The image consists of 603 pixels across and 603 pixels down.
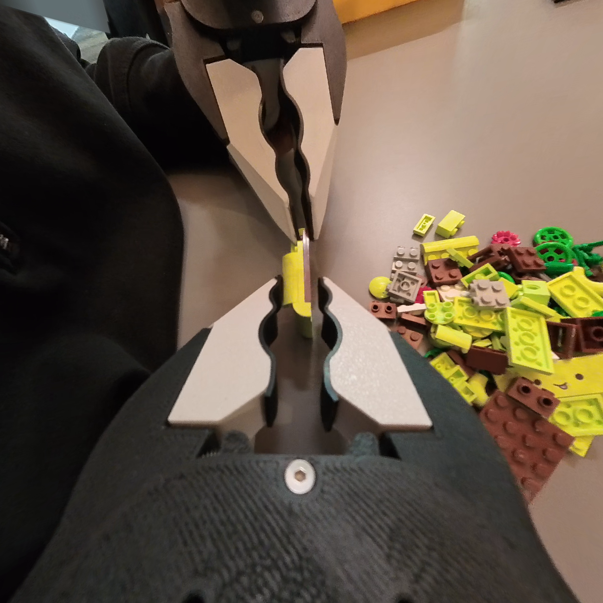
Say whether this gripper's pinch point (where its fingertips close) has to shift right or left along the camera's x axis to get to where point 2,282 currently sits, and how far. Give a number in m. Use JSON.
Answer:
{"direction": "left", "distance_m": 0.147}

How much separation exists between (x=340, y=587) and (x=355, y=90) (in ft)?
1.14

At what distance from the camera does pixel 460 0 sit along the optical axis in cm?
28.6

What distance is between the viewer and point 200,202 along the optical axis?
0.797 ft

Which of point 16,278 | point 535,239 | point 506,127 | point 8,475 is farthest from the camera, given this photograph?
point 506,127

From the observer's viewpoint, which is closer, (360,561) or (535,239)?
(360,561)

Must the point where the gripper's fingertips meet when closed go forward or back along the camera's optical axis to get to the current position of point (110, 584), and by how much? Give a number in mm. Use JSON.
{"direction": "back", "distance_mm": 115}

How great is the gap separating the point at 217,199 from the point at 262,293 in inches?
6.59

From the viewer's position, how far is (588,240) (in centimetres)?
15.4

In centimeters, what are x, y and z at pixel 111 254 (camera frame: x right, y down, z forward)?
(-13.3, -3.3, 17.7)

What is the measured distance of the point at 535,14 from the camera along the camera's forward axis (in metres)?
0.25

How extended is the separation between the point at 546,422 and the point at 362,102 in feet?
0.96

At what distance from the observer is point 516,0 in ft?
0.87

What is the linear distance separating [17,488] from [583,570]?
23.4 cm

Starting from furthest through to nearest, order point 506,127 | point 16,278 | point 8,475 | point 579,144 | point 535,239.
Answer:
point 506,127, point 579,144, point 535,239, point 16,278, point 8,475

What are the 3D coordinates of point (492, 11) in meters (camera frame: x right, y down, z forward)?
(0.200, -0.304, 0.266)

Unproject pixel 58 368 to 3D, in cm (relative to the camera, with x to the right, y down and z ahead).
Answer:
(-12.9, 3.6, 13.4)

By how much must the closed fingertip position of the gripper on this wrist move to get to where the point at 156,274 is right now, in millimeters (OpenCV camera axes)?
(-109, -6, 38)

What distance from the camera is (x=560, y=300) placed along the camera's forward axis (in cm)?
13.2

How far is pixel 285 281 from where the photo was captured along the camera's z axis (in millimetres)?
141

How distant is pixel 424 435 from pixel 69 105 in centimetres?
25.8

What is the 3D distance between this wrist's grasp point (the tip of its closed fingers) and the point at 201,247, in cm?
11.5

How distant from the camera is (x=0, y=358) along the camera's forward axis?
0.12 metres

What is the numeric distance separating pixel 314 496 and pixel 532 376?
5.17 inches

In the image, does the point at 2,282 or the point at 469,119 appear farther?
the point at 469,119

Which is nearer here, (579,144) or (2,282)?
(2,282)

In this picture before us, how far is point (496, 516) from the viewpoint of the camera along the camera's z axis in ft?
0.16
